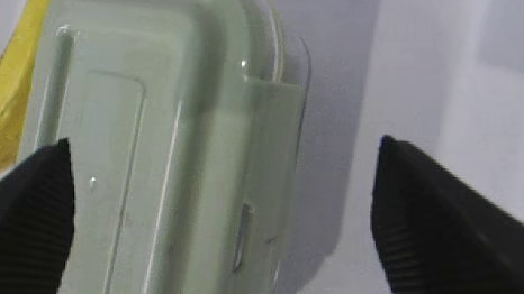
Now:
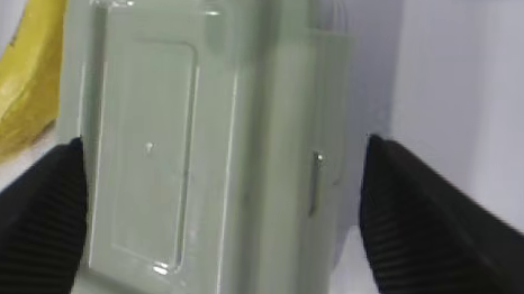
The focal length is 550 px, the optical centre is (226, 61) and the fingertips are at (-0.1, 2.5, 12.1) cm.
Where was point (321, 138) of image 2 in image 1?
[254, 192]
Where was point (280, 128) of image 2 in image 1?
[213, 177]
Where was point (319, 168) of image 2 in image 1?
[250, 223]
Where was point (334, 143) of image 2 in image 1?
[272, 197]
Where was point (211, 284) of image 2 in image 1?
out of view
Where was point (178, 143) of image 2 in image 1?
[118, 181]
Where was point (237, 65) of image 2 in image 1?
[180, 108]
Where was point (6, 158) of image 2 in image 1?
out of view
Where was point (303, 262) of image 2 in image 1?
out of view
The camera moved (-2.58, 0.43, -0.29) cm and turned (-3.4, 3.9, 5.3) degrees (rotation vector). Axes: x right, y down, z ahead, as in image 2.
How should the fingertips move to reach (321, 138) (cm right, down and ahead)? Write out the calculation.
Same point in image 1: (254, 192)
Lens distortion: small
Corrected for the turn = (254, 192) rotated by (3.4, -3.9, -5.3) degrees = (227, 156)
Disparity in x = 227 - 321 = -94 px
Pixels from centre = 227 - 226 = 1 px
Depth = (focal length · move right - pixels from centre · move ahead) / disparity = (550 · (-2.58) - 1 · (-0.29)) / (-94) = (-1419 - (-0.29)) / (-94) = -1418.71 / (-94) = 15.1 cm
Right of the camera = (x - centre x) · depth / focal length = (321 - 226) · 15.1 / 550 = 2.6 cm
Down from the camera = (y - centre y) · depth / focal length = (138 - 61) · 15.1 / 550 = 2.1 cm
Offset = (right, down, depth) - fingertips = (2.6, 2.1, 15.1) - (-0.1, 2.5, 12.1) = (2.7, -0.4, 3.0) cm
Between the fingers? no
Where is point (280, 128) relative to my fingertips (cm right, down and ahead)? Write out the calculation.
Same point in image 1: (213, 177)
Lens distortion: small
Corrected for the turn = (213, 177) rotated by (3.4, -3.9, -5.3) degrees = (185, 146)
Disparity in x = 185 - 280 = -95 px
Pixels from centre = 185 - 226 = -41 px
Depth = (focal length · move right - pixels from centre · move ahead) / disparity = (550 · (-2.58) - (-41) · (-0.29)) / (-95) = (-1419 - 11.89) / (-95) = -1430.89 / (-95) = 15.1 cm
Right of the camera = (x - centre x) · depth / focal length = (280 - 226) · 15.1 / 550 = 1.5 cm
Down from the camera = (y - centre y) · depth / focal length = (128 - 61) · 15.1 / 550 = 1.8 cm
Offset = (right, down, depth) - fingertips = (1.5, 1.8, 15.1) - (-0.1, 2.5, 12.1) = (1.6, -0.7, 3.0) cm
Between the fingers? no
